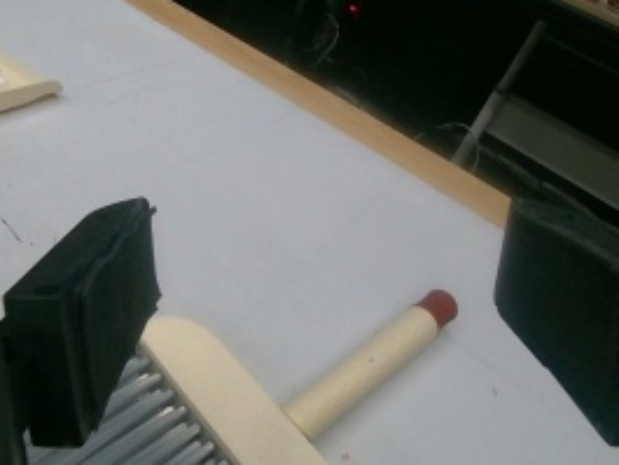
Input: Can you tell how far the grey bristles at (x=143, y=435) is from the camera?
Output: 207 mm
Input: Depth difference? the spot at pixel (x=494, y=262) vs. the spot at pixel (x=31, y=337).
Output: 331 mm
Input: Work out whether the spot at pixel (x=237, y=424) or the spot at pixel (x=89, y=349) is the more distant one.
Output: the spot at pixel (x=237, y=424)
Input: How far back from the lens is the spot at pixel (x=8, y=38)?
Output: 420 mm
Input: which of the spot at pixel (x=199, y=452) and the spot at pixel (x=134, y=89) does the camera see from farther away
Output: the spot at pixel (x=134, y=89)
